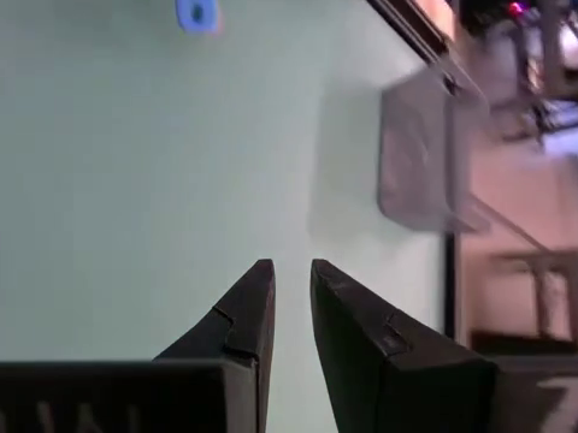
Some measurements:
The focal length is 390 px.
Compare the depth of point (541, 141) and point (371, 248). Which is farther?
point (541, 141)

Tell me if point (265, 190) is nearer to the camera than 6.7 inches. (yes/no)
no

Determine the additional camera distance of point (520, 150) over point (181, 282).
approx. 124.3 inches

distance from camera to point (349, 106)?
approx. 18.1 inches

